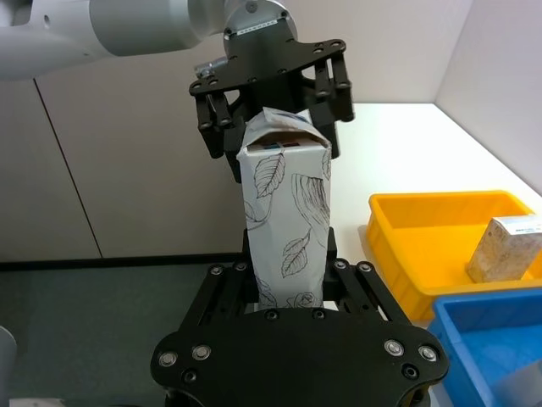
**Say the depth of the surface at (71,376). Give it in inches.**
about 39.0 inches

**Depth-wise, the surface at (526,69) or the surface at (130,102): which comes first?**
the surface at (526,69)

**As seen in the photo, which lies farther from the camera: the surface at (155,73) or the surface at (528,147)?**
the surface at (155,73)

**What is the direct line distance between the surface at (130,102) and the surface at (526,69) (inches)?**
about 36.0 inches

